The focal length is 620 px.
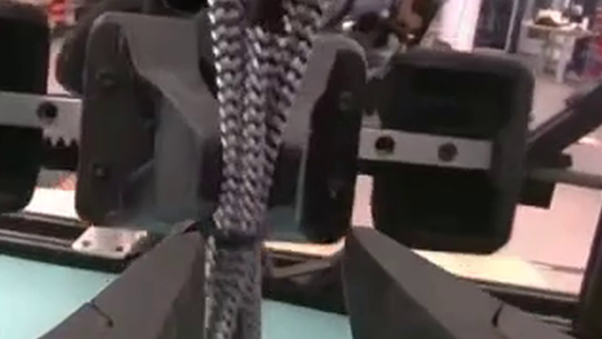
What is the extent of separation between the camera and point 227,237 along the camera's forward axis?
11.6 centimetres

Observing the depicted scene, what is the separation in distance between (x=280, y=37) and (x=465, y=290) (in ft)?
0.15

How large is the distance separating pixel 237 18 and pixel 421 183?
0.12 meters

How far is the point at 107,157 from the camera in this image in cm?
15.6

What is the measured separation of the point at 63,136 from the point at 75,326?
0.401ft

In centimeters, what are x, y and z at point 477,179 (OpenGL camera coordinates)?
(5.3, -0.3, -20.0)

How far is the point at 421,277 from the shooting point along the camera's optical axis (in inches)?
3.42

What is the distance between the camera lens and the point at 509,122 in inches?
7.84

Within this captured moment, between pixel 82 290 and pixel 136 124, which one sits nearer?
pixel 136 124

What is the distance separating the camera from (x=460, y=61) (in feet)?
0.66

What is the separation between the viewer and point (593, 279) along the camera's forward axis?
20.80 inches

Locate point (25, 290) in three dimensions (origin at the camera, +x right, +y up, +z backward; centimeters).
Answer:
(-25.0, -11.0, -53.6)

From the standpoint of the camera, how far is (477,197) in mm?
199

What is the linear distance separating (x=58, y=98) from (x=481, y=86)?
130 mm

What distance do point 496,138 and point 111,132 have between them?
11.7 centimetres

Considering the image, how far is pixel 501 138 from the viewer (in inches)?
7.76

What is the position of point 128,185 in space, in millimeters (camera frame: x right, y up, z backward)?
(-45, -4, -156)

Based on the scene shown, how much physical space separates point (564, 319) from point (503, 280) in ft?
0.22

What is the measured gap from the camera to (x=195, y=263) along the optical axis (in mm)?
89

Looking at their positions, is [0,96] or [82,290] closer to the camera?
[0,96]
